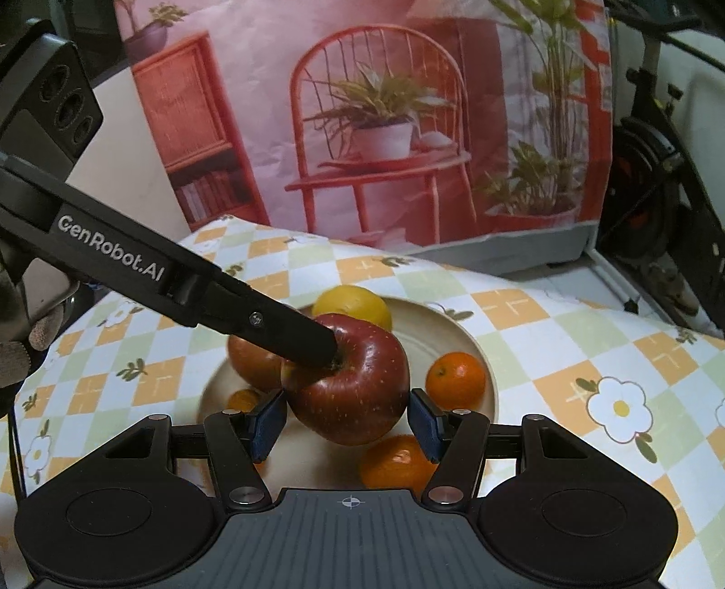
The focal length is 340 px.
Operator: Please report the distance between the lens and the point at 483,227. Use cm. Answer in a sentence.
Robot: The estimated depth of the point at 483,227 from the camera is 87.1 cm.
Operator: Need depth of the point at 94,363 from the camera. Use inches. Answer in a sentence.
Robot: In camera coordinates, the point at 94,363 has a depth of 12.7 in.
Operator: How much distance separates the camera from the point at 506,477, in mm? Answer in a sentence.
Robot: In this image, the depth of the point at 506,477 is roughly 160 mm.
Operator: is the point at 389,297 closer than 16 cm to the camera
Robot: Nope
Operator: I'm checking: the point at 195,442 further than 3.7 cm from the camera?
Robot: Yep
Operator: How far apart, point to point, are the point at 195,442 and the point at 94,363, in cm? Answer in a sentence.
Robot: The actual distance between the point at 195,442 and the point at 94,363 is close to 35.1 cm.
